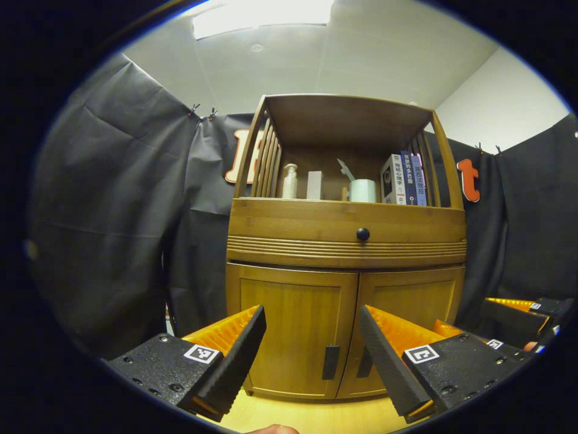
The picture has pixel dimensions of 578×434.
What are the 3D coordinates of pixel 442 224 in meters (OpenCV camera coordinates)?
(0.320, 0.018, 0.310)

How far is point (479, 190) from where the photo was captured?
62.9 cm

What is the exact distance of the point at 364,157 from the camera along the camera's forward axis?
76.2 centimetres

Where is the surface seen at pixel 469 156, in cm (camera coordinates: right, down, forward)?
(100.2, -40.1, 67.1)

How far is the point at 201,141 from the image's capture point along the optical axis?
34.79 inches

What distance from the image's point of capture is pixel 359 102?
0.500 m

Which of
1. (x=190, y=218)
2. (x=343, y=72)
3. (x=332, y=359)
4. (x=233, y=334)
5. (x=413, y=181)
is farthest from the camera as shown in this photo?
(x=343, y=72)

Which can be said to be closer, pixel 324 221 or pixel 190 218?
pixel 324 221

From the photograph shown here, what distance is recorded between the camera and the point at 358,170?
0.751 meters

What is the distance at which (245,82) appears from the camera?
1.426m

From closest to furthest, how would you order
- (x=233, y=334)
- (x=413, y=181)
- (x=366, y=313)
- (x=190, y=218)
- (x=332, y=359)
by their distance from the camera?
(x=233, y=334) < (x=366, y=313) < (x=332, y=359) < (x=413, y=181) < (x=190, y=218)

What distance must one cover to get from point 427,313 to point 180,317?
86.8cm

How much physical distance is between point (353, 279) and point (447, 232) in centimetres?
23.4

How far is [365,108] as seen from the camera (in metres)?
0.520

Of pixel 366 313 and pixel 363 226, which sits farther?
pixel 363 226

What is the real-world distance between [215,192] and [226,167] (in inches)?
6.56

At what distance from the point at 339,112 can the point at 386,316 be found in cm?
68.7

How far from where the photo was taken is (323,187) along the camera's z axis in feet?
2.378

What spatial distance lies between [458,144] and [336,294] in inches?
44.64

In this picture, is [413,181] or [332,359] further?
[413,181]

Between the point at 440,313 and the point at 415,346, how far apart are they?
0.397m

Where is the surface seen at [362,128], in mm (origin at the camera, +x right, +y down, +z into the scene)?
(270, -388, 629)

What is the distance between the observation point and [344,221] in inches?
13.71
